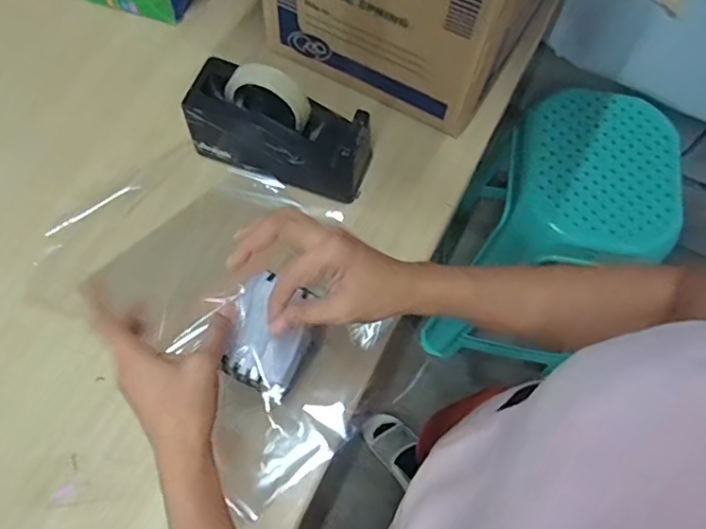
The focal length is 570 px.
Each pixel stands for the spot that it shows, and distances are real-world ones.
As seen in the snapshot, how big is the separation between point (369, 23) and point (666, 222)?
679 millimetres

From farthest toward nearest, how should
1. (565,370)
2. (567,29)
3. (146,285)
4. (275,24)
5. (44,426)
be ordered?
(567,29)
(275,24)
(44,426)
(146,285)
(565,370)

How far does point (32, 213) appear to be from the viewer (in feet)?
2.391

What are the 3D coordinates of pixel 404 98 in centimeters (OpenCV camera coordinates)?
(6.1, -20.4, 71.9)

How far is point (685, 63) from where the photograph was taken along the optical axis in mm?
1144

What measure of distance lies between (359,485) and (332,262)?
1.172m

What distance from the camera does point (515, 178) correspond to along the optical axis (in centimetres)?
104.9

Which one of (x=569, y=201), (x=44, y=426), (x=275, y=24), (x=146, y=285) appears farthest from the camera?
(x=569, y=201)

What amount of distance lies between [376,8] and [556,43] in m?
0.734

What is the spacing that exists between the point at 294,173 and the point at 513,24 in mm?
278

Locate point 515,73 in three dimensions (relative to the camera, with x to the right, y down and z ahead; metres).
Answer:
(0.187, -0.222, 0.688)

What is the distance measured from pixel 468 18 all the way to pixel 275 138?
0.744 ft

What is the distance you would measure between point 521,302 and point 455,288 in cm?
4.8

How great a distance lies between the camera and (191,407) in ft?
1.196

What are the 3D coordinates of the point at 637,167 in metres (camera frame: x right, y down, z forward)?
(0.516, -0.175, 1.091)

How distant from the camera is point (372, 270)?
0.414m

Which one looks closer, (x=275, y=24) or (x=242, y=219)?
(x=242, y=219)

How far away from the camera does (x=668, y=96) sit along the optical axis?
121.8cm

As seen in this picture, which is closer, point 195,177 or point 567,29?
point 195,177

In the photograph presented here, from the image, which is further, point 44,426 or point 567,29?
point 567,29

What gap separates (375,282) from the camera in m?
0.416

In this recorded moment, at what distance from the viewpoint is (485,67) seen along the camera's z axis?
0.636 metres

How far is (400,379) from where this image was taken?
1.494 metres
